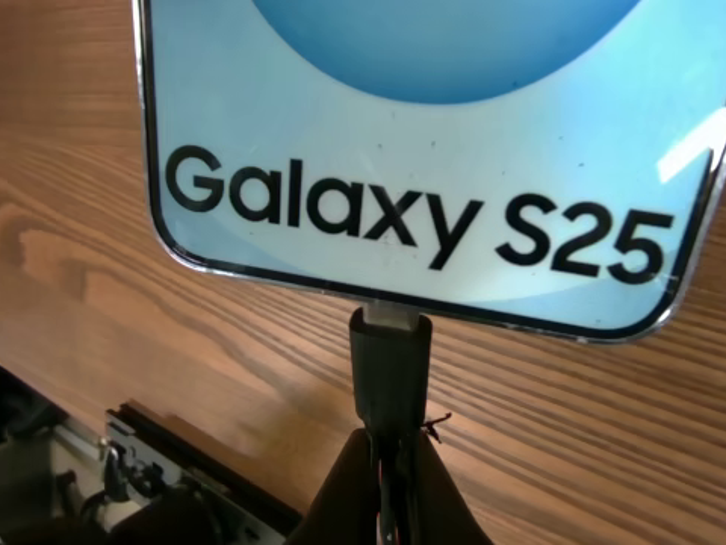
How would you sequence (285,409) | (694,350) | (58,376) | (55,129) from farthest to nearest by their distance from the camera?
(58,376), (55,129), (285,409), (694,350)

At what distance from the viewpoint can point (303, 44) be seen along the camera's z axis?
0.058 metres

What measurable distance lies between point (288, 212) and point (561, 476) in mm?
251

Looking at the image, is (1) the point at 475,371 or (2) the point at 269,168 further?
(1) the point at 475,371

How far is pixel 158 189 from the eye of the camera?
67 millimetres

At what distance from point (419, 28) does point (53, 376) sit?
630 mm

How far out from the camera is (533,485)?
0.867 ft

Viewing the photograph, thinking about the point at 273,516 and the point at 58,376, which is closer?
the point at 273,516

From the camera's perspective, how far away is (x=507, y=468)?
271 mm

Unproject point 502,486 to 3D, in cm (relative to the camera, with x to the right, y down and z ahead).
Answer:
(8.0, 12.2, 27.5)

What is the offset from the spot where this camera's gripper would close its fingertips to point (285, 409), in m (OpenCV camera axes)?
(-0.062, 0.066, 0.269)

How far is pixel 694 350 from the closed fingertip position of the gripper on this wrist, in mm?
184

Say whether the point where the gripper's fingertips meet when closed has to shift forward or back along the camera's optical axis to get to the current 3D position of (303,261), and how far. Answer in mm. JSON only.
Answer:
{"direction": "back", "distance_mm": 29}

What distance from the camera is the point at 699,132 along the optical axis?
5.0 cm

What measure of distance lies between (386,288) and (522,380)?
0.713 feet

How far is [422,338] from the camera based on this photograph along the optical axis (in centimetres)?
8.1

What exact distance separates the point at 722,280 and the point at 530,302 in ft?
0.635

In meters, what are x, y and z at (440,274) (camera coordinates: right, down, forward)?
(0.010, 0.000, 0.062)

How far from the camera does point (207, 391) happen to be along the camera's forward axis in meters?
0.411

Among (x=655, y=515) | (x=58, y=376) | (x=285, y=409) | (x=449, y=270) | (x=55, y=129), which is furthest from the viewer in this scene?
(x=58, y=376)

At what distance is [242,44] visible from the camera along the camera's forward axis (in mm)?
59

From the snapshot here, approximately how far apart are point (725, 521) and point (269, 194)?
264 millimetres

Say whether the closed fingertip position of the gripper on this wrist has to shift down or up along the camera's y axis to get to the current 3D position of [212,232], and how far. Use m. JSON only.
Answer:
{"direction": "up", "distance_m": 0.040}

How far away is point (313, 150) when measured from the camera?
0.061 m

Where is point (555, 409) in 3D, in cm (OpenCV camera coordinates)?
(10.1, 7.2, 25.0)

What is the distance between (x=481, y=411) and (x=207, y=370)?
233 mm

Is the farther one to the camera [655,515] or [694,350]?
[655,515]
